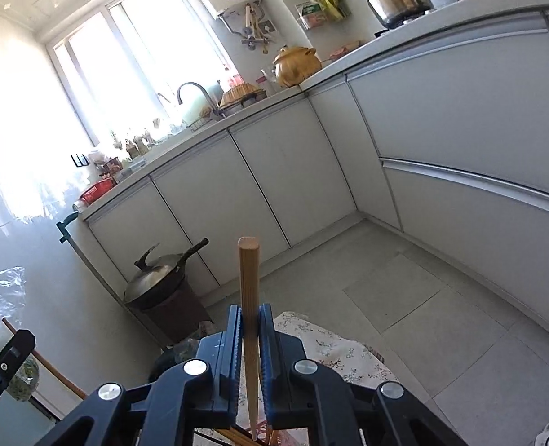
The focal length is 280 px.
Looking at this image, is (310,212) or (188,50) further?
(188,50)

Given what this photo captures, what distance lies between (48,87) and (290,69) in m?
1.555

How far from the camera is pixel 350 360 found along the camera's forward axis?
46.9 cm

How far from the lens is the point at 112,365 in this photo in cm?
78.5

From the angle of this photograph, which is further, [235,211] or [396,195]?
[235,211]

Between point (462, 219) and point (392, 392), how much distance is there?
78.1 centimetres

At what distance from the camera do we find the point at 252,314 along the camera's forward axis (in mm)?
108

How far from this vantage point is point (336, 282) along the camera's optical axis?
1129mm

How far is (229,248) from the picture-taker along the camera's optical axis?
1.323 metres

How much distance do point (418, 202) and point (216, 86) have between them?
1352 millimetres

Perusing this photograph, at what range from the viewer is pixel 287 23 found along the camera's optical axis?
139.1cm

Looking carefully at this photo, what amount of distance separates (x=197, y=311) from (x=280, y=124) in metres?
0.917

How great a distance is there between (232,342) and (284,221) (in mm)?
1267

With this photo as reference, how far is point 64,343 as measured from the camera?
62.3cm

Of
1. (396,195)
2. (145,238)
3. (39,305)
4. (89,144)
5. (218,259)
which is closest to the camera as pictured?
(39,305)

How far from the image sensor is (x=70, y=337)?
665mm

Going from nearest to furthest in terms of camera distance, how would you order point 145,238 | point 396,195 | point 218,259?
1. point 396,195
2. point 145,238
3. point 218,259

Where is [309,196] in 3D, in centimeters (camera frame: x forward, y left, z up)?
(134.7, -17.2, 13.0)

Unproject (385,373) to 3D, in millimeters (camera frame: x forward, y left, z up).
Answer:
(407, -201, -257)

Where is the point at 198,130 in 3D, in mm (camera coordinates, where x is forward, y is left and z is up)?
(1528, 437, 552)

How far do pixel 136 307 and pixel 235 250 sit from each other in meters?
0.547

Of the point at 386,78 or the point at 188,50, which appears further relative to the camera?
the point at 188,50

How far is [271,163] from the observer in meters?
1.258
